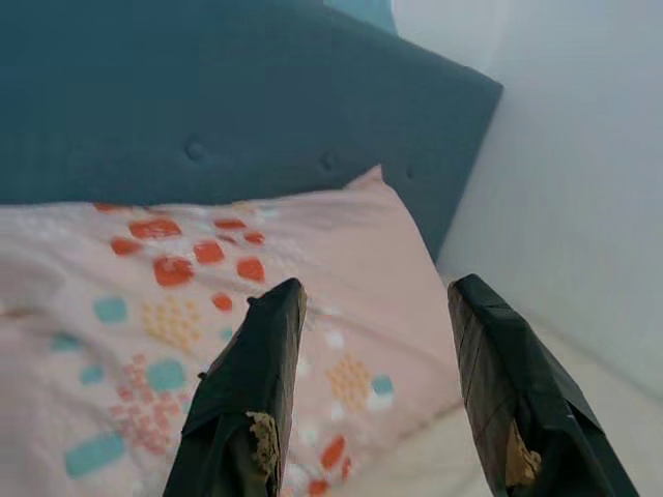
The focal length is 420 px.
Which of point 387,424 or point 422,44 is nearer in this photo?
point 387,424

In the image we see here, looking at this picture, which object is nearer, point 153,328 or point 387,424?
point 153,328

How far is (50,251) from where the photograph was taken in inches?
13.72

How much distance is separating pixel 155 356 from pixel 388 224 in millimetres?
373

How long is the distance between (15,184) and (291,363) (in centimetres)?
42.9

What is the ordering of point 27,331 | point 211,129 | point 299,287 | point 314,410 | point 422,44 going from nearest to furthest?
point 299,287 < point 27,331 < point 314,410 < point 211,129 < point 422,44

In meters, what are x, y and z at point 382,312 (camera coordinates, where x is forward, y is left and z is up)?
(0.499, -0.059, -0.082)

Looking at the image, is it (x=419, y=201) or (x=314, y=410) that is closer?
(x=314, y=410)

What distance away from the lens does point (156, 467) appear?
0.309 meters

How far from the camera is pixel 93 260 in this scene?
0.358 meters

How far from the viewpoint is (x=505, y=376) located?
69 mm

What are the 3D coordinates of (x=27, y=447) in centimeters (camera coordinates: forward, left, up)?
(28.7, 21.1, -14.1)

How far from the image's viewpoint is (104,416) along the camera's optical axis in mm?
305

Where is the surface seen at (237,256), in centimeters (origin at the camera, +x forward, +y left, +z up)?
(43.2, 9.8, -1.4)

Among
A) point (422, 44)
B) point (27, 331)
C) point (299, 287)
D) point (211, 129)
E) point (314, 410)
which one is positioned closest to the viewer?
point (299, 287)

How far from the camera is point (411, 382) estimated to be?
482 mm

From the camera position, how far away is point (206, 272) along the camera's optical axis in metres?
0.402

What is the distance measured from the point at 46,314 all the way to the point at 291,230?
0.261 m

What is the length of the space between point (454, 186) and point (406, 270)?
41.0 cm

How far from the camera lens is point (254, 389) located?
2.61 inches

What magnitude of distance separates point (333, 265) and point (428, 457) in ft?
0.829

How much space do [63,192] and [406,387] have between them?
41.9 centimetres

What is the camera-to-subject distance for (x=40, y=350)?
0.315m
